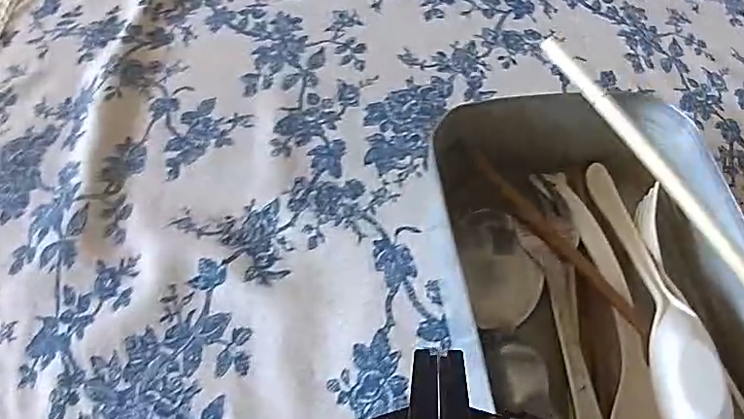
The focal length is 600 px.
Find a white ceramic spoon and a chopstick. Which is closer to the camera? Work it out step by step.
White ceramic spoon: pixel (685, 364), depth ~ 20.4 cm
Chopstick: pixel (524, 210), depth ~ 25.0 cm
Compare the depths: 20.4 < 25.0
Answer: white ceramic spoon
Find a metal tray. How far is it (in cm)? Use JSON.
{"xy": [539, 131], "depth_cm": 26.6}
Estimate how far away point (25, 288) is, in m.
0.238
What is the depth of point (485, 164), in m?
0.264
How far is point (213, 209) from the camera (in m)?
0.273
